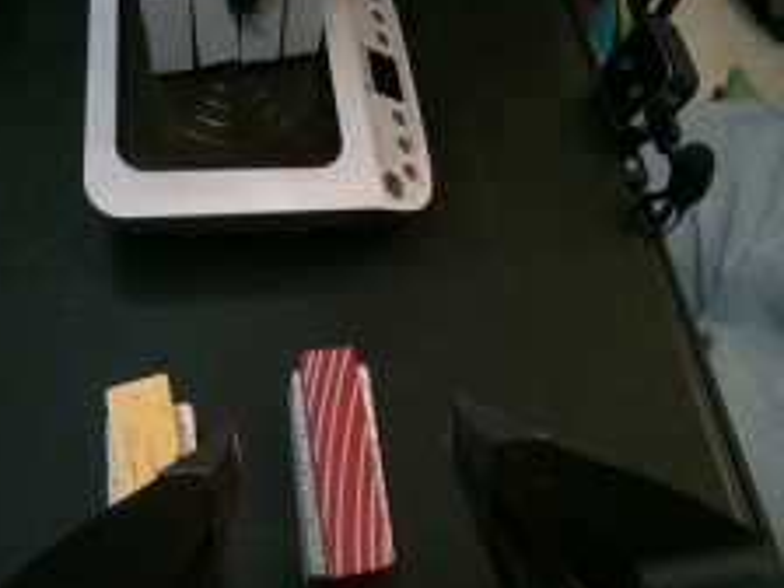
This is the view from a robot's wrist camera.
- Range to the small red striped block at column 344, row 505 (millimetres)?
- It's roughly 222 mm from the lens.
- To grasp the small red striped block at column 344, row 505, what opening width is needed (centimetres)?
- That'd be about 3.4 cm.
